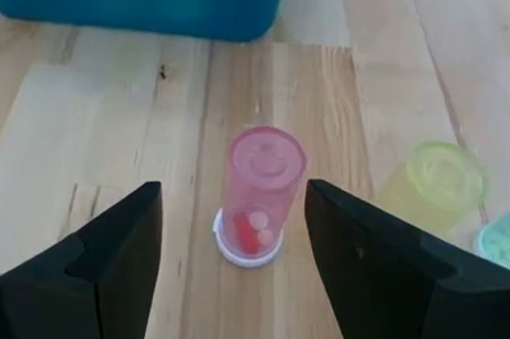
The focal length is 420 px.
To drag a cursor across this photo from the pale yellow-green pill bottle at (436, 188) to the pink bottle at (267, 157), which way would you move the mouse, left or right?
left
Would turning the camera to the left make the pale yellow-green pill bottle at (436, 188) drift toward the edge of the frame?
yes
